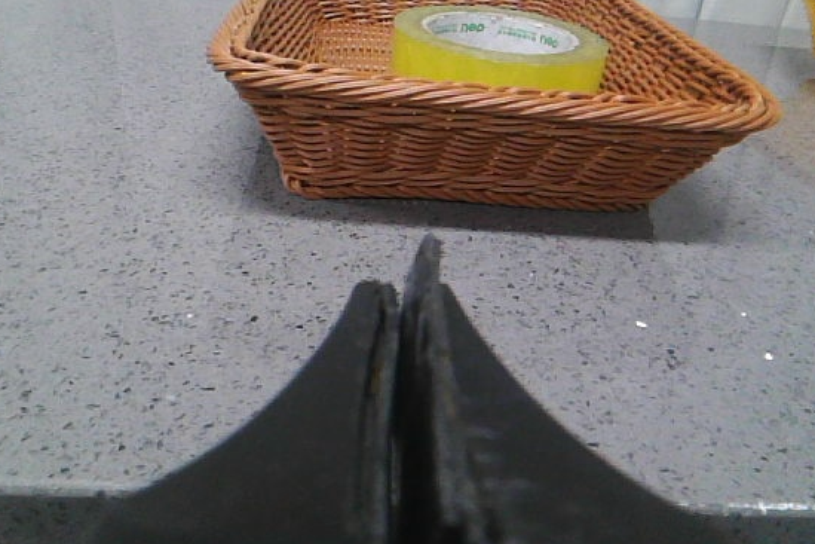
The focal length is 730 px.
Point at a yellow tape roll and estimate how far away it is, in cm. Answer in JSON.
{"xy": [515, 61], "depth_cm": 33.1}
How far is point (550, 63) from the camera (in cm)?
33.5
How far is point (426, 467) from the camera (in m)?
0.076
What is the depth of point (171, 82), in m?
0.449
